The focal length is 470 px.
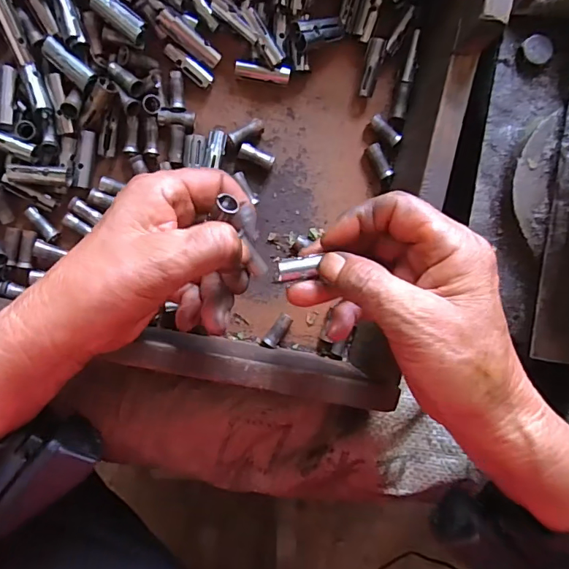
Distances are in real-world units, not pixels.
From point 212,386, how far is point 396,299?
16.8 cm

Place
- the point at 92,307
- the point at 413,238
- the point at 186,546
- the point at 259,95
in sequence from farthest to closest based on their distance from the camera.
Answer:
the point at 186,546 > the point at 259,95 > the point at 413,238 > the point at 92,307

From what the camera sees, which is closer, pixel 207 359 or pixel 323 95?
pixel 207 359

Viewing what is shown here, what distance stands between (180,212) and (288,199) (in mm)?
115

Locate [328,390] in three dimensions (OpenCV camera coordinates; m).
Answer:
(0.026, 0.064, 0.287)

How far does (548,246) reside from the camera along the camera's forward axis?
0.295 m

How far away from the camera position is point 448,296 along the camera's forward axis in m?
0.216

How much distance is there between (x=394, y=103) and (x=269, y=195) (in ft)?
0.358

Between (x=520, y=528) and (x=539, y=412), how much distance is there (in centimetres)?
7.4

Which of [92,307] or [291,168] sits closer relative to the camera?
[92,307]

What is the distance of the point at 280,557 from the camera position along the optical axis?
2.116ft

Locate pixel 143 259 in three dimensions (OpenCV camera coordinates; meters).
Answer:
(-0.061, -0.011, 0.197)

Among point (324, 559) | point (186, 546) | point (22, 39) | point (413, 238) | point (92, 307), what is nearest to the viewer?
point (92, 307)

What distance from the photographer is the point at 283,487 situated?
0.338m

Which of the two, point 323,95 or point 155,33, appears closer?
point 155,33

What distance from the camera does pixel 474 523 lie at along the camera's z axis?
252 mm

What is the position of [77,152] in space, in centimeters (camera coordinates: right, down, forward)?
(-13.5, -8.6, 29.0)

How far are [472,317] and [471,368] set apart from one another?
0.073 feet

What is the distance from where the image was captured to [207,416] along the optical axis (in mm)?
329

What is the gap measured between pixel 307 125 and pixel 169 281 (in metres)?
0.180

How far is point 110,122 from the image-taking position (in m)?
0.292

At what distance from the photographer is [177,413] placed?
32.9cm

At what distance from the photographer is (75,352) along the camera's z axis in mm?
216
